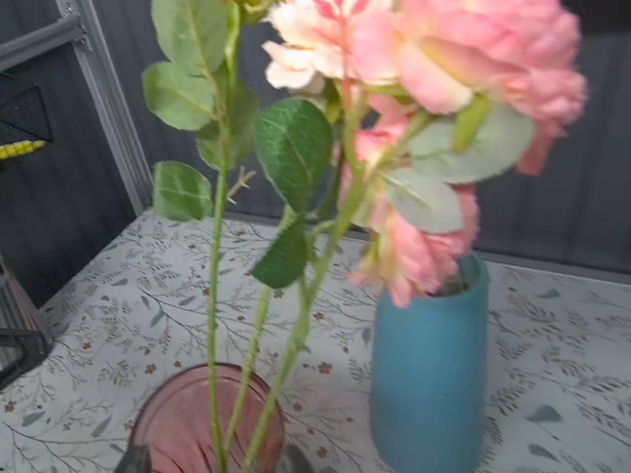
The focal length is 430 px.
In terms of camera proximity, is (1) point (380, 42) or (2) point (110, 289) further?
(2) point (110, 289)

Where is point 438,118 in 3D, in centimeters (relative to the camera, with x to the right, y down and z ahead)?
(4.0, -3.8, 16.0)

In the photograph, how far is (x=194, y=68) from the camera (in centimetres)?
22.1

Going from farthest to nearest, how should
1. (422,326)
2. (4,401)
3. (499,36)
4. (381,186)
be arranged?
(4,401), (422,326), (381,186), (499,36)

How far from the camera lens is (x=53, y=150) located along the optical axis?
71.9 cm

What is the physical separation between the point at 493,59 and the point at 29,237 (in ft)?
2.63

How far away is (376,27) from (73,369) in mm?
612

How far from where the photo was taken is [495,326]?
586 mm

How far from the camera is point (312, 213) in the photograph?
18.8 cm

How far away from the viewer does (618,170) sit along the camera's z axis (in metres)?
0.57

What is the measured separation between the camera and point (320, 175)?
17.9 centimetres

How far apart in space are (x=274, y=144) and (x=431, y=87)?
0.180 feet

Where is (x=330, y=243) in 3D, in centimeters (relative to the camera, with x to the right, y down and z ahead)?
(0.4, 0.3, 19.3)

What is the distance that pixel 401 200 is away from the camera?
170 millimetres

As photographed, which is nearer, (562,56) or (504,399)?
(562,56)

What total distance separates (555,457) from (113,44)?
2.805 feet

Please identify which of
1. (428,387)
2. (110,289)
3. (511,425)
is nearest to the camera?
(428,387)

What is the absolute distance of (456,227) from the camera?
0.17 meters

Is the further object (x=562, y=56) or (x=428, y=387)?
(x=428, y=387)

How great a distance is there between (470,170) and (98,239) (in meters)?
0.85

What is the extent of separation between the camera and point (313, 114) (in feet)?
0.56

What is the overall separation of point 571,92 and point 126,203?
907 mm

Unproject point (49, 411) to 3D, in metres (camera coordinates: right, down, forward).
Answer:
(-0.363, 0.224, 0.520)
